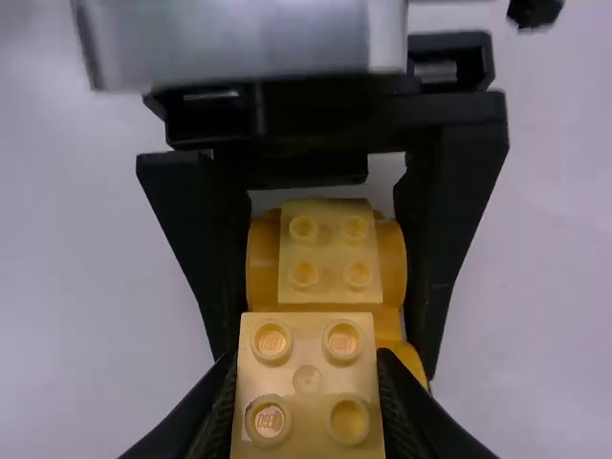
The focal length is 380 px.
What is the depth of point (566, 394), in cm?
13.7
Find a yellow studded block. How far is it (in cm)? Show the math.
Pixel: (307, 386)
Opposite edges: (236, 385), (377, 385)
Apparent size = 377 - 236 = 141 px
True size ≈ 3.2 cm
Distance from the camera = focal length * true size / apparent size = 380 * 3.2 / 141 = 8.6 cm
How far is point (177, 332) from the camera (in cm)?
14.8
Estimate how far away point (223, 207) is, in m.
0.114
